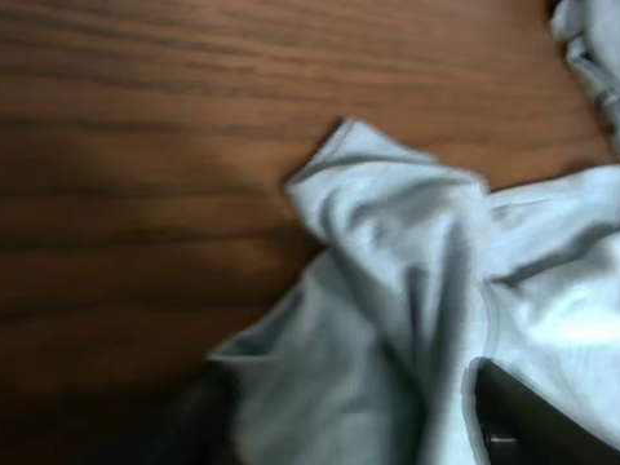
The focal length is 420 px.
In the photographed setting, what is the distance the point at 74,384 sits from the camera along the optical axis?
0.09 m

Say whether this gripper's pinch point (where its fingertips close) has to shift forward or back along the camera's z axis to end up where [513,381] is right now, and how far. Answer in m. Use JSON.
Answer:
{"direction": "back", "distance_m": 0.020}

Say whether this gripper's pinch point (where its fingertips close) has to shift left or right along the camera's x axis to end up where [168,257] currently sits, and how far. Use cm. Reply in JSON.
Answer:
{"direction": "left", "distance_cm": 4.2}

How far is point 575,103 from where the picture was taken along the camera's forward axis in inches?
10.33

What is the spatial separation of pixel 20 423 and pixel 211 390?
0.116 ft

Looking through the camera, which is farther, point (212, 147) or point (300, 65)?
point (300, 65)

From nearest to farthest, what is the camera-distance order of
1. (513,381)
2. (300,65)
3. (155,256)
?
(513,381) → (155,256) → (300,65)

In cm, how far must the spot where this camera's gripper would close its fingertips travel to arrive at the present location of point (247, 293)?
3.5

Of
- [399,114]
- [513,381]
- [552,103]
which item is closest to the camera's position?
[513,381]

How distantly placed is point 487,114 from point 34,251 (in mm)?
191

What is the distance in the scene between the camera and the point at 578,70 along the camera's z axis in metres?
0.27

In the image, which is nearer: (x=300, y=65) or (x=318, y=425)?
(x=318, y=425)

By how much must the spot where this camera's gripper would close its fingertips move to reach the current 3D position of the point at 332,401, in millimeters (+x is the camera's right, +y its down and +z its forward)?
(-2, 14, 23)

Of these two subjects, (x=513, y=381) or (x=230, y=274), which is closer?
(x=513, y=381)

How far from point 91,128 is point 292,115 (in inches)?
2.26

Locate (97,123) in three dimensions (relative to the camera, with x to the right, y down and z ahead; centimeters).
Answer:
(-5.0, -2.6, 10.5)

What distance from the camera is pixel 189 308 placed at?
4.10 inches

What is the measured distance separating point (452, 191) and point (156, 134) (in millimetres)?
88

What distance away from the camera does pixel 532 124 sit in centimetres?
22.2

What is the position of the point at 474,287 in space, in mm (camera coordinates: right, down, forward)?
(49, 16, 120)

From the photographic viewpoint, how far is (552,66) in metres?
0.26

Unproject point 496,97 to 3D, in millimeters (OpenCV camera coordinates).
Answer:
(97, -70, 208)

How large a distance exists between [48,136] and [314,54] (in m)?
0.09

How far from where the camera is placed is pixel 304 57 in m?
0.14

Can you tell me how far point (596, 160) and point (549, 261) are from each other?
12.5 cm

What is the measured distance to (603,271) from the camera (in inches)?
7.31

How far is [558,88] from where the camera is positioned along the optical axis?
254mm
